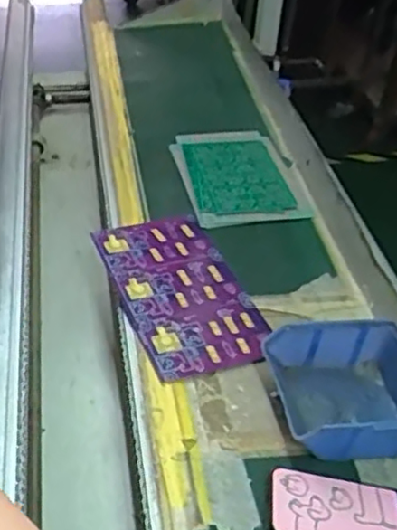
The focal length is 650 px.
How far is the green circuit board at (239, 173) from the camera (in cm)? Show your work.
Edge pixels: (181, 145), (296, 207)
True size ≈ 18.9 cm
Size in the image = √((296 − 181)² + (207 − 145)²) = 131 px
Distance from the camera = focal length × true size / size in the image = 650 × 18.9 / 131 = 93.8 cm
